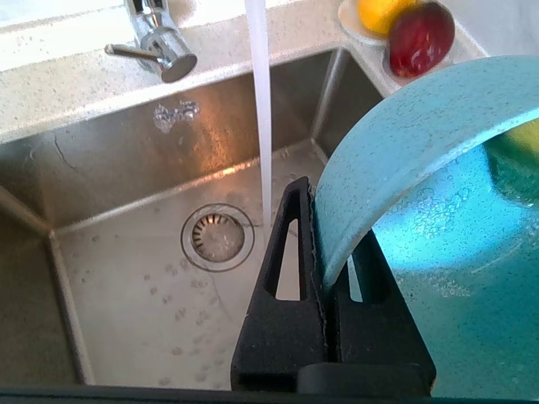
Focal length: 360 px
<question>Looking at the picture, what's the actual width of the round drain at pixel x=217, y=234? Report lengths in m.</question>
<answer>I'd say 0.12 metres.</answer>
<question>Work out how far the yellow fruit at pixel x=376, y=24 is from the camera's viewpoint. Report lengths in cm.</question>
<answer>I'd say 49 centimetres.</answer>
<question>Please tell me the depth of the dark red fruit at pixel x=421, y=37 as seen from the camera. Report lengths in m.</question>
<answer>It's roughly 0.44 metres from the lens.</answer>
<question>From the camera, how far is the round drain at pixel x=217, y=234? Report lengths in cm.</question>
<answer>Roughly 59 centimetres.</answer>
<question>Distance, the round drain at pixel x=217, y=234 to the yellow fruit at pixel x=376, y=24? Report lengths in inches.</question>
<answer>Estimated: 15 inches.</answer>
